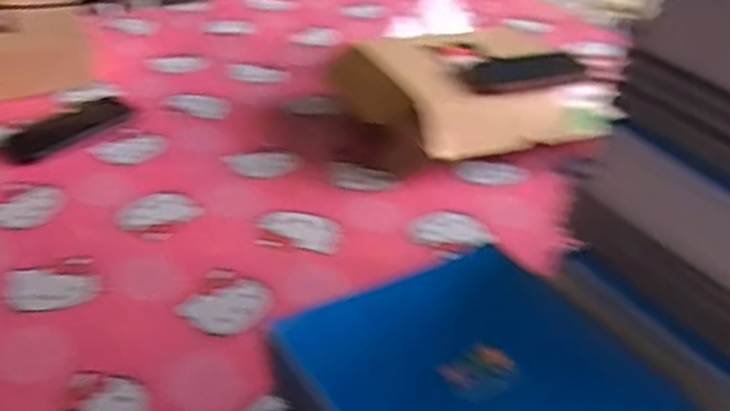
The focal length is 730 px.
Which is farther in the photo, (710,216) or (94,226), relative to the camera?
(94,226)

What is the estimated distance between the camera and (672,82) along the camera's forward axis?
49.5cm

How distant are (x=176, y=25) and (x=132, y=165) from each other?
48.3cm

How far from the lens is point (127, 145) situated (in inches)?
35.77

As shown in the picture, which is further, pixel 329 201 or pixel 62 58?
pixel 62 58

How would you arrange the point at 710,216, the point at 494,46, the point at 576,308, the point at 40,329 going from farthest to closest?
the point at 494,46
the point at 40,329
the point at 576,308
the point at 710,216

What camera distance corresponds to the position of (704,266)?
1.644ft

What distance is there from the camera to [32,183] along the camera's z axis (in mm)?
821

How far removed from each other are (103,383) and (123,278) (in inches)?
5.33

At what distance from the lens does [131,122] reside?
0.938 m

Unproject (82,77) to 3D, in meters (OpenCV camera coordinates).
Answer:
(-0.400, -0.180, 1.024)

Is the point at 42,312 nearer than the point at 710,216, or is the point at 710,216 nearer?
the point at 710,216

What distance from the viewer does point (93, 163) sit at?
86.8 cm

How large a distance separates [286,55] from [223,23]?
14.4 centimetres

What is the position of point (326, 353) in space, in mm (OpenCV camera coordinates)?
(-26, 99, 482)

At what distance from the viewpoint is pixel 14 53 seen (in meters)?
0.957

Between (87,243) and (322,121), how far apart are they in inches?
13.85

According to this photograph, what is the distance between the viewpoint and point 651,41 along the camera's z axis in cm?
48.6

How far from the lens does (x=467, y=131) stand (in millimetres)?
898

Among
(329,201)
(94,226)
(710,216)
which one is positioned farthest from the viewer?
(329,201)

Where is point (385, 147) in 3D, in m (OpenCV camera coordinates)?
(0.025, -0.071, 0.896)

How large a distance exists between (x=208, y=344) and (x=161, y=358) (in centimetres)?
4.3

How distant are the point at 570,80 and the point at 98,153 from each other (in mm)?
606
